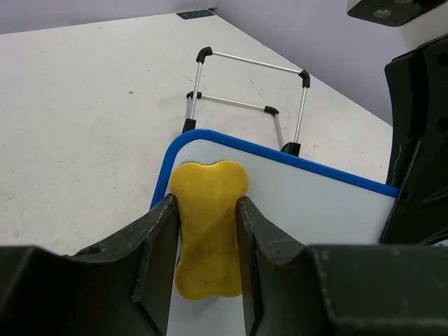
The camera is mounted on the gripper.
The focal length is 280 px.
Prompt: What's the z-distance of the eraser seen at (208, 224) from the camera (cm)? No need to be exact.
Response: 14 centimetres.

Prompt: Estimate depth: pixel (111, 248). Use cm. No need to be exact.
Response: Close to 8 centimetres.

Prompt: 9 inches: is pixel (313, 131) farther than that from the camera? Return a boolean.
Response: true

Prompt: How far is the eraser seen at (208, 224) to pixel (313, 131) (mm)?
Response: Estimated: 388 millimetres.

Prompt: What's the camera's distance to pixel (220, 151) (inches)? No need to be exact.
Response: That's 6 inches.

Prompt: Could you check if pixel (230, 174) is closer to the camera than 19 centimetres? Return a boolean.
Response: true

